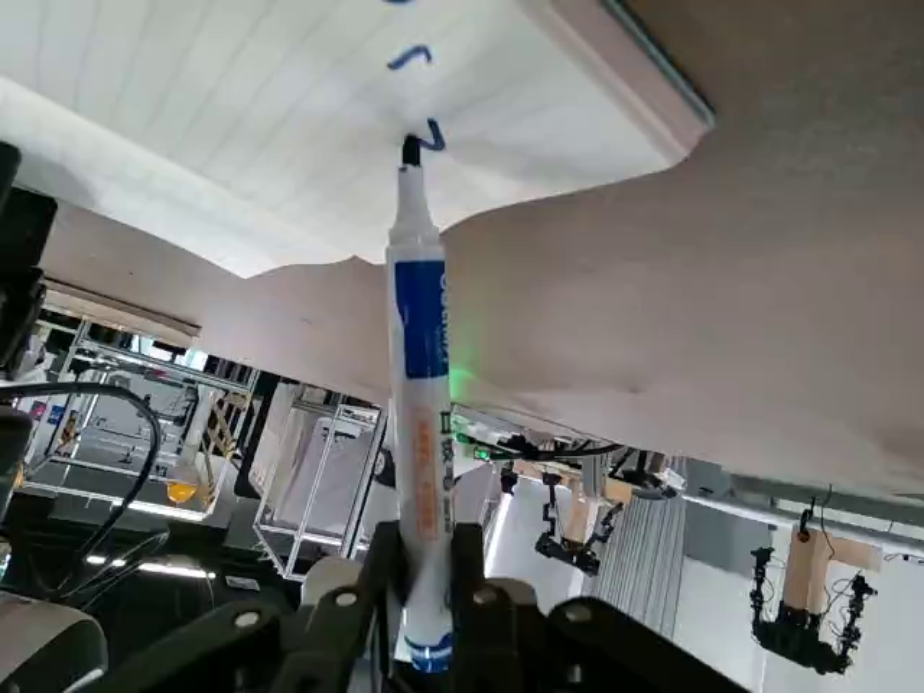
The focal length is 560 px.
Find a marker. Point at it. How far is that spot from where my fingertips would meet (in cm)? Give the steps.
Where the fingertips would meet: pixel (433, 545), depth ≈ 15.6 cm
Marker: pixel (416, 417), depth ≈ 12.9 cm
Ahead = object depth − fingertip depth = 12.9 − 15.6 = -2.7 cm
Right of the fingertips ≈ -0.2 cm
Down from the fingertips ≈ -3.9 cm
Total distance = √(ahead² + right² + down²) = √((-2.7)² + (-0.2)² + (-3.9)²) = 4.7 cm
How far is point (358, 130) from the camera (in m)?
0.128
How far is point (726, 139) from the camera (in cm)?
11.6
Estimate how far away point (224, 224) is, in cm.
23.3
